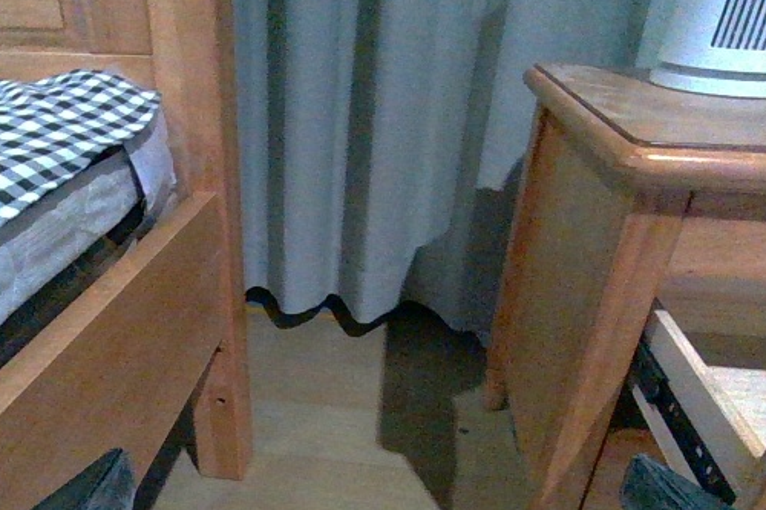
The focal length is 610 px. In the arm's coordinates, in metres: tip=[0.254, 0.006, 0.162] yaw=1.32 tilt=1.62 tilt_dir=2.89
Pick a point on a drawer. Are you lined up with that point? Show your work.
Drawer: pixel (751, 434)
Going straight down, the gripper lands: below the picture
Gap right in the picture ~ 0.231 m
Gap up in the picture ~ 0.189 m
Picture right, in the arm's axes = (cos(yaw), sin(yaw)) = (cos(1.32), sin(1.32)) = (0.248, 0.969)
Picture up, in the arm's axes = (-sin(yaw), cos(yaw)) = (-0.969, 0.248)
Move = gap right * picture right + gap up * picture up = 0.231 * (0.248, 0.969) + 0.189 * (-0.969, 0.248) = (-0.126, 0.271) m
Target = tip + move = (0.254, 0.006) + (-0.126, 0.271) = (0.128, 0.277) m
Length of the move = sqrt((-0.126)**2 + 0.271**2) = 0.299 m
Lined up (within 0.02 m)? 0.299 >= 0.02, so no
